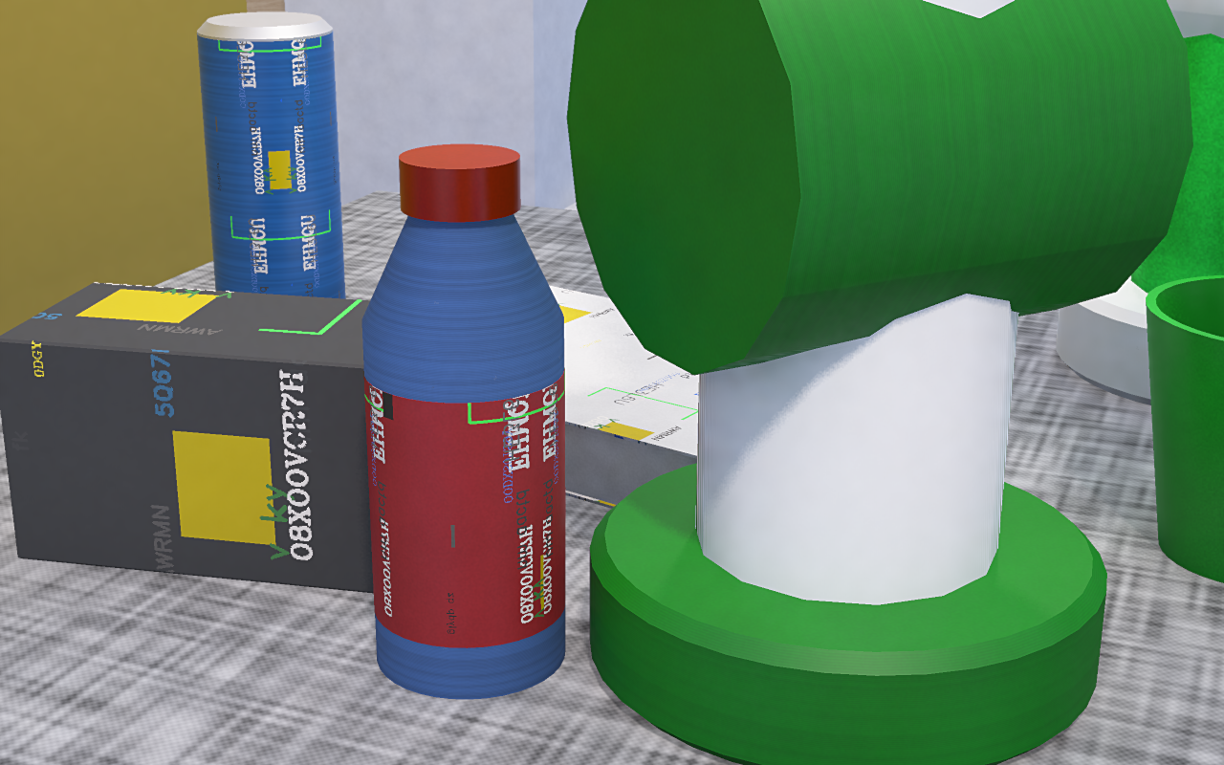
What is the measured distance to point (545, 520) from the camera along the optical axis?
0.44 m

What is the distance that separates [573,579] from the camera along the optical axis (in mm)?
517

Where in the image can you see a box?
[191,434]

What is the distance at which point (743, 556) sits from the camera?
17.07 inches

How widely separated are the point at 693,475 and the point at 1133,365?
0.778ft

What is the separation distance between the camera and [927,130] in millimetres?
371

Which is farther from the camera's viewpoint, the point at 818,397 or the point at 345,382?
the point at 345,382

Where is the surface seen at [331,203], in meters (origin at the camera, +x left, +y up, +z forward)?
(0.114, 0.073, 0.701)

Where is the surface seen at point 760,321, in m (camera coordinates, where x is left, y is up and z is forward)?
(-0.032, 0.013, 0.378)

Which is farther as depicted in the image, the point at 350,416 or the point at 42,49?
the point at 42,49

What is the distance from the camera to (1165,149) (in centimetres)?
40.4

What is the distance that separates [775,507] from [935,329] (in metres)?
0.06

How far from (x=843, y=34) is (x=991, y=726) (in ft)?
0.55

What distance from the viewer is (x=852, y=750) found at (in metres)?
0.41

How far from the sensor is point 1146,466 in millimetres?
604

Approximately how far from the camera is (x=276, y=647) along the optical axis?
475 mm

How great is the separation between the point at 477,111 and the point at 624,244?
2904mm

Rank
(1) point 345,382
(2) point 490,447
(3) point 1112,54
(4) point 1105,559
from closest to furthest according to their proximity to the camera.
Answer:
1. (3) point 1112,54
2. (2) point 490,447
3. (1) point 345,382
4. (4) point 1105,559
